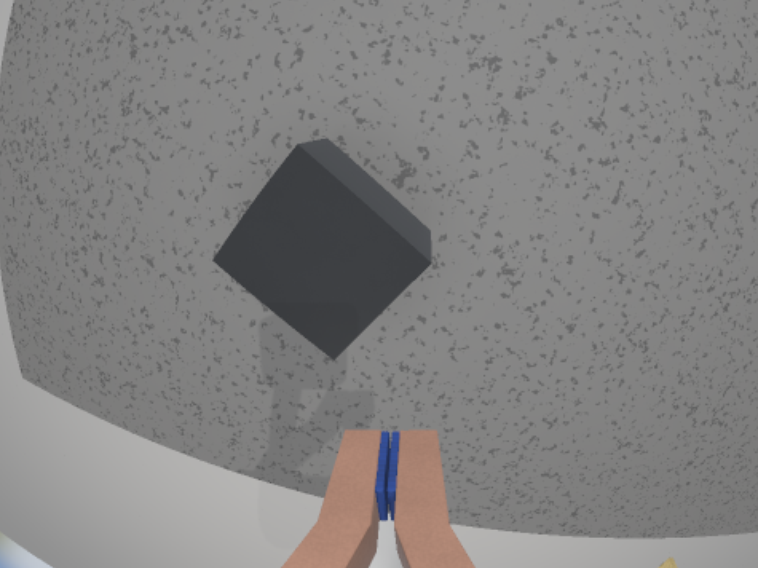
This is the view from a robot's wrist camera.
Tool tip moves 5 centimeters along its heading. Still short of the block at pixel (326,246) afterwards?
yep

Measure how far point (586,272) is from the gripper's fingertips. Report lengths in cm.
Around 14.1 centimeters, I'd say.

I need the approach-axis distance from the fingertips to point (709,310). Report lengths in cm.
Approximately 10.7 centimeters.

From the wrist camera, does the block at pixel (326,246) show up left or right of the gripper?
Left, I think.

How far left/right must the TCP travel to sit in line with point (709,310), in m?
That's 0.178 meters to the right.

